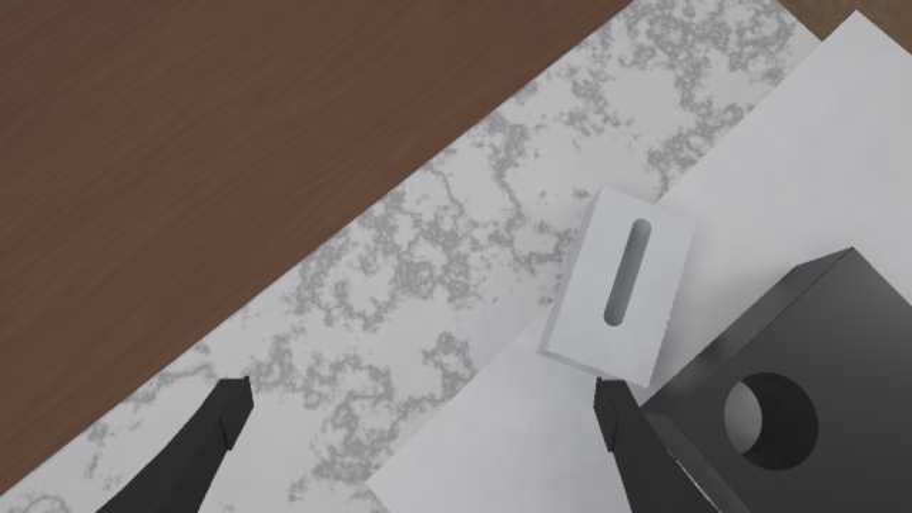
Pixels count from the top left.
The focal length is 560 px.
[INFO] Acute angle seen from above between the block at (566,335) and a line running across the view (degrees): 69
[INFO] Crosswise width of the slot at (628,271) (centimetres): 1.1
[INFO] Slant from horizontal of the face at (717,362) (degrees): 89
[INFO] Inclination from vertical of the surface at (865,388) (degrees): 90
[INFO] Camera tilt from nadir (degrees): 13
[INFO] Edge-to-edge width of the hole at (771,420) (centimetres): 4.7
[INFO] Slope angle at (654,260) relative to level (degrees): 0
